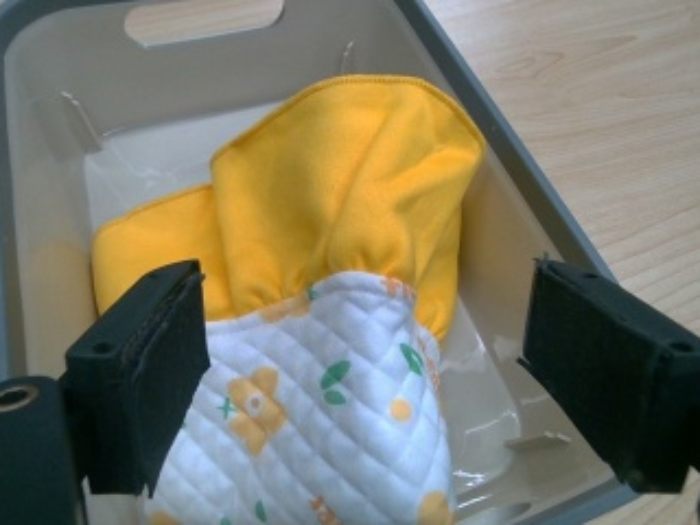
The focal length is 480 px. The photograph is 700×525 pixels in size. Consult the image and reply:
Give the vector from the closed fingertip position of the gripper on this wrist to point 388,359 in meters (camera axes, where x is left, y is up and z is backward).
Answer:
(-0.010, -0.023, -0.035)

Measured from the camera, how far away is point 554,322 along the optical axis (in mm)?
93

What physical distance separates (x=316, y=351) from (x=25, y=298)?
0.097 m

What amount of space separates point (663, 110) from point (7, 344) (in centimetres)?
41.3

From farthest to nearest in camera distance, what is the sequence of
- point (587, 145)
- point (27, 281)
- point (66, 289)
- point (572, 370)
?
1. point (587, 145)
2. point (66, 289)
3. point (27, 281)
4. point (572, 370)

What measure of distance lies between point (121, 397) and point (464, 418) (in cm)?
19.1

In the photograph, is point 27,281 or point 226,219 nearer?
point 27,281

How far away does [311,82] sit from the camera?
29.8cm

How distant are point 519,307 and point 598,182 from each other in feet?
0.485

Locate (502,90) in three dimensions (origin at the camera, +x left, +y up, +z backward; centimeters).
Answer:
(-10.6, 12.1, -34.0)

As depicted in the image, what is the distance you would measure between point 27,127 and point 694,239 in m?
0.365

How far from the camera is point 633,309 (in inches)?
3.14

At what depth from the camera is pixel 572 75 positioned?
35.8 centimetres

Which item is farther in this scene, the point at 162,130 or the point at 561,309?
the point at 162,130

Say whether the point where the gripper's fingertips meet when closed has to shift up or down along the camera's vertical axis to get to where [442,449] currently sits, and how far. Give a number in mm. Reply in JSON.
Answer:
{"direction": "down", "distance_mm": 51}

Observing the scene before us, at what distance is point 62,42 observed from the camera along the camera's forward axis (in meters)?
0.218

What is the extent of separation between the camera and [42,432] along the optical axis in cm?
5.4

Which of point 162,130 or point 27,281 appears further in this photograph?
point 162,130

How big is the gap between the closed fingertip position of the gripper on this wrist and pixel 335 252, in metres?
0.045

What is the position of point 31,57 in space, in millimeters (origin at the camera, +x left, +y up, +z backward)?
(147, 95, -208)

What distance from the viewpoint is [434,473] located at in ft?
0.472

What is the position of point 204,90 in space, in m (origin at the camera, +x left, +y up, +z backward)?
(0.087, 0.102, -0.277)

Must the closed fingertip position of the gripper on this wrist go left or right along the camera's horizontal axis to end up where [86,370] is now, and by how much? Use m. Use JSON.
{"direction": "left", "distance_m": 0.038}

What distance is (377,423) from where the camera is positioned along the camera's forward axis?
0.469 ft

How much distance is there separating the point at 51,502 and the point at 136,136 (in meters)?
0.268

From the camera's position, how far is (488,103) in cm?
20.3

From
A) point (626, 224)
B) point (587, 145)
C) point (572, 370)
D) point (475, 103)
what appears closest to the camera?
point (572, 370)
